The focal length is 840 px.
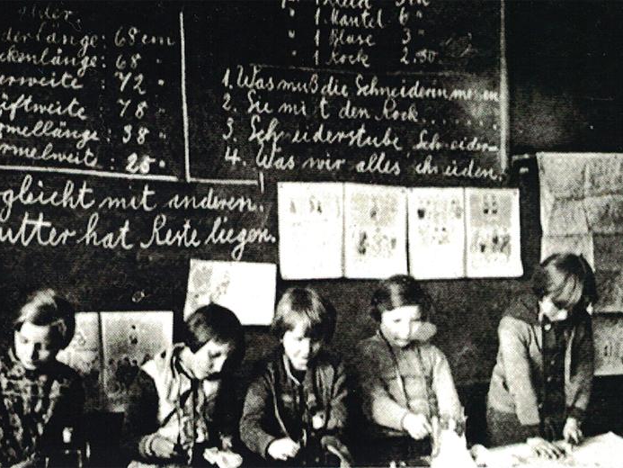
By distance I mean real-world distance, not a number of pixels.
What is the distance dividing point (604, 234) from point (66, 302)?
1.58 meters

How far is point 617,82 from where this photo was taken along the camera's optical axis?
255 centimetres

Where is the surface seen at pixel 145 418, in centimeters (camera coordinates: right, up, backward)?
(-44, -48, -220)

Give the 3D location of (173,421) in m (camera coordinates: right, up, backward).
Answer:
(-0.37, -0.50, -2.22)

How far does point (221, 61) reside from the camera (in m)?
2.31

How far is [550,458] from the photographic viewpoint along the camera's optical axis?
2.41m

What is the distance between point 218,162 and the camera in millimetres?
2297

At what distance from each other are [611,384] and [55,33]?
1887 millimetres

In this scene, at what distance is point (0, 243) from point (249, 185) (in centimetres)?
66

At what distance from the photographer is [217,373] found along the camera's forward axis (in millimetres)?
2259

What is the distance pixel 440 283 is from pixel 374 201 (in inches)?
12.2

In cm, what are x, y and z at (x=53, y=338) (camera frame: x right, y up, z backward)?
(-66, -27, -217)

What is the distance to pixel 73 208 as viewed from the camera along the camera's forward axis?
2.20 m

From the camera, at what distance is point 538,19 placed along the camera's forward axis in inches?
98.7

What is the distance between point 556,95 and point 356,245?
2.54ft

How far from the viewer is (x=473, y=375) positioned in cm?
241

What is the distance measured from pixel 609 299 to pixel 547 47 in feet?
2.58

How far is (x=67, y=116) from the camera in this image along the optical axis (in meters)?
2.21
